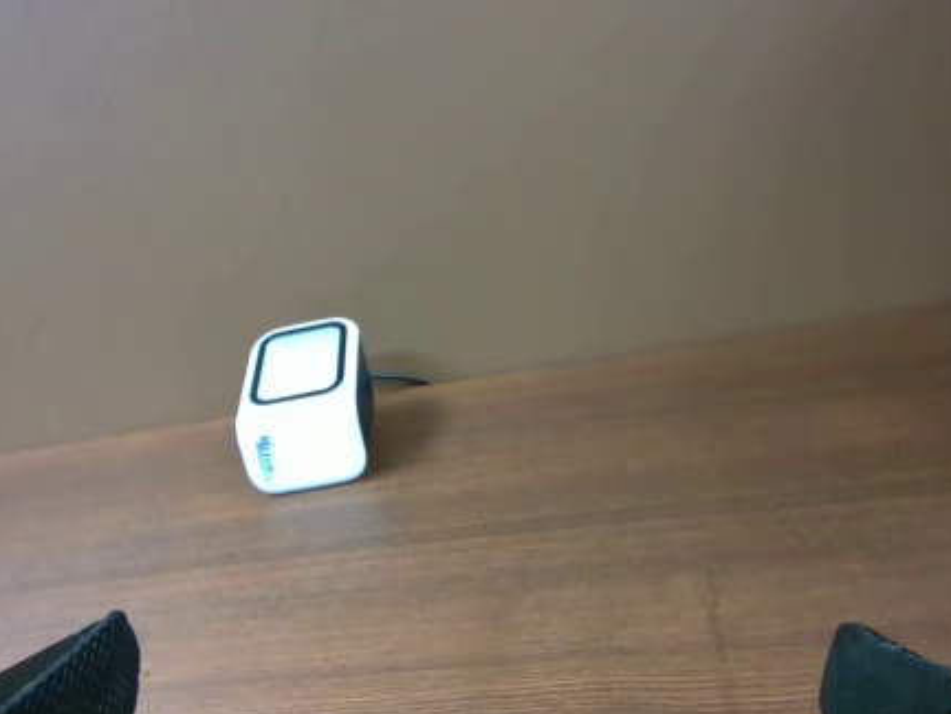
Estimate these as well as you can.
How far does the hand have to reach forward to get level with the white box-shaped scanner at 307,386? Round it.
40 cm
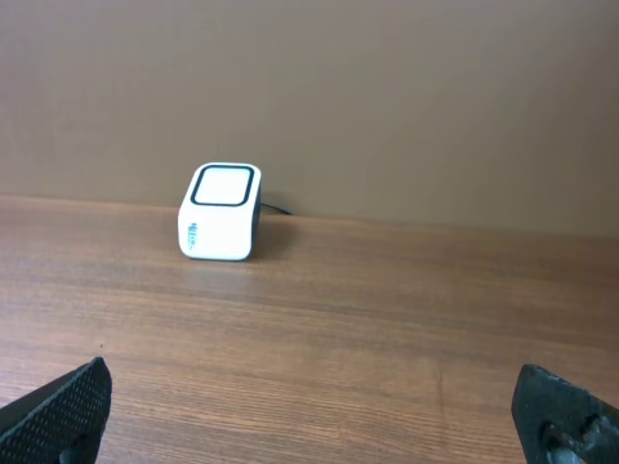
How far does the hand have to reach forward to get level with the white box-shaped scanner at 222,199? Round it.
41 cm
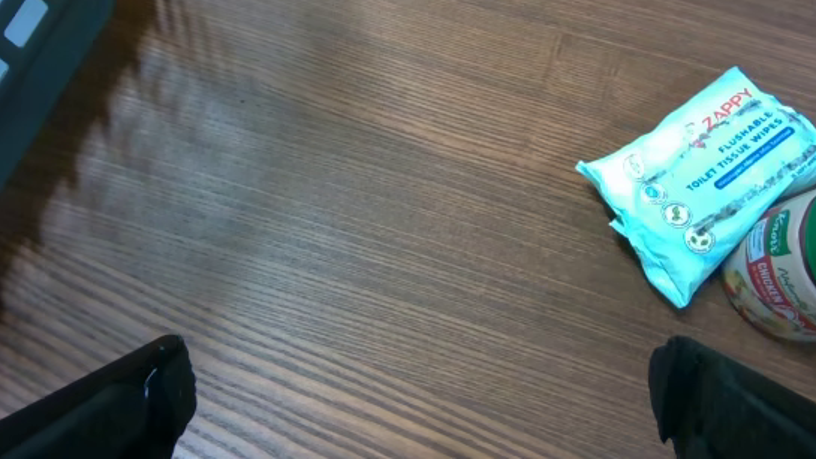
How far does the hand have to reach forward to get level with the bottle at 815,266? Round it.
9 cm
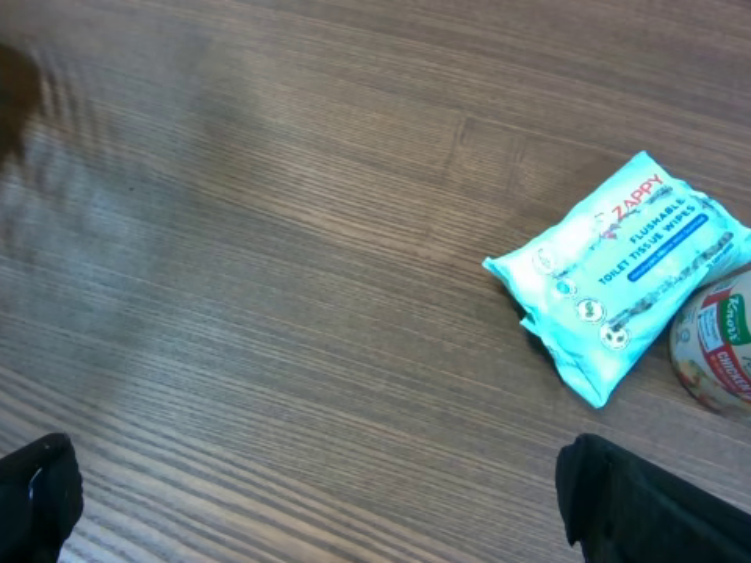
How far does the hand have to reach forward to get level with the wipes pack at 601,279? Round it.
15 cm
